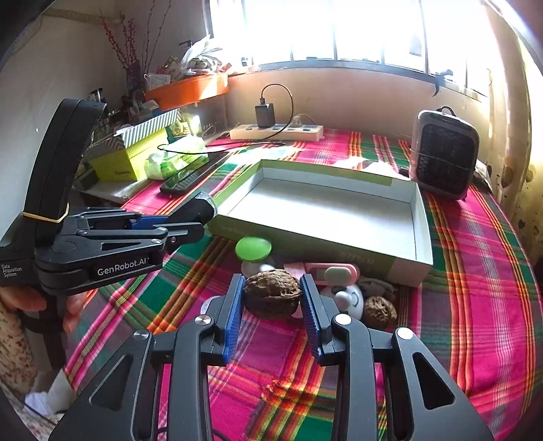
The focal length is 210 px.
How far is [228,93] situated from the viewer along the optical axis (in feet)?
2.041

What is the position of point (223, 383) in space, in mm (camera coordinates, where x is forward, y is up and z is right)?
(120, -115, -34)

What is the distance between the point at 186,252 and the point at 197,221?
0.066 metres

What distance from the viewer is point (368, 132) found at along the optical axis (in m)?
0.519

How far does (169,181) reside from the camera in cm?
37.2

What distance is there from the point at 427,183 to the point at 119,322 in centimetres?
45.1

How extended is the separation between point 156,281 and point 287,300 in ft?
0.555

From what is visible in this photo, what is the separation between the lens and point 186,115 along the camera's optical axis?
53.4cm

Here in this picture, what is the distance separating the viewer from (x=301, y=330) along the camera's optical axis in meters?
0.150

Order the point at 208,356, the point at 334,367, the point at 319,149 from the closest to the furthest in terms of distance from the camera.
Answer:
the point at 208,356 < the point at 334,367 < the point at 319,149

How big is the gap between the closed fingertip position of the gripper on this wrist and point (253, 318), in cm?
5.4

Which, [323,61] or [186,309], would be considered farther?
[323,61]

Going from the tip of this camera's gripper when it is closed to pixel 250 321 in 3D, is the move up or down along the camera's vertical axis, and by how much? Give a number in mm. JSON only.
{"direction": "down", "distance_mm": 41}

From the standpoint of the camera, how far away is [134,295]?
0.615ft

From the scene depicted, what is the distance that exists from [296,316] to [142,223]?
6.01 inches

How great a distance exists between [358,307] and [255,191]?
0.221 metres

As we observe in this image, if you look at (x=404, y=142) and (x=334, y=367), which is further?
(x=404, y=142)

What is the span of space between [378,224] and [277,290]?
180 mm

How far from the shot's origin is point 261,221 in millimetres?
254

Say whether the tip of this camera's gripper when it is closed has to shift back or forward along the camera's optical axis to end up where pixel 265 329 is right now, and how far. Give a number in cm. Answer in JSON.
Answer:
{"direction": "forward", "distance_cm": 2.5}

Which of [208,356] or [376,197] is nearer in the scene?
[208,356]

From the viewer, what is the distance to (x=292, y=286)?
0.104m

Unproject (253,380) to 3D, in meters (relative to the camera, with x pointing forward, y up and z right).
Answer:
(0.122, -0.111, -0.012)

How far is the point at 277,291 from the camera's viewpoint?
100mm

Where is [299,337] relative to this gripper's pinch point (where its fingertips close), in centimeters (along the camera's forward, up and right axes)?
(1.6, -4.9, 2.2)

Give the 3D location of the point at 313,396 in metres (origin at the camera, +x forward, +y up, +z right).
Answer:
(0.106, -0.116, 0.029)

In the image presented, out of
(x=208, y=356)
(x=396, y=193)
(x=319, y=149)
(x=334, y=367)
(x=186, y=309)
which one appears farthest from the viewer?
(x=319, y=149)
